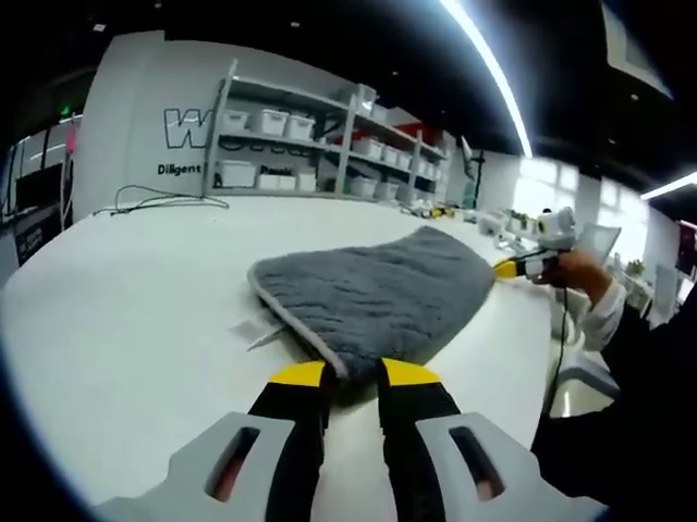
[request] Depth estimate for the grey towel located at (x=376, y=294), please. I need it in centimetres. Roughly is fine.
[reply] Roughly 19 centimetres.
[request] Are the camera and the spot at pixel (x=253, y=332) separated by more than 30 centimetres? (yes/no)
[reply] No.
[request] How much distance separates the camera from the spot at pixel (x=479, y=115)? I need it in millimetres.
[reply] Roughly 3419 millimetres.
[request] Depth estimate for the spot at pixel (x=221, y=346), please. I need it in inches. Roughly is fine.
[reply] Roughly 5 inches.
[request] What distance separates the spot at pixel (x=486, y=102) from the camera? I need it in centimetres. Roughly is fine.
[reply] Roughly 282 centimetres.
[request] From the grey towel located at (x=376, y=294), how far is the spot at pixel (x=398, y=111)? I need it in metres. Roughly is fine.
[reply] Roughly 4.77 metres.
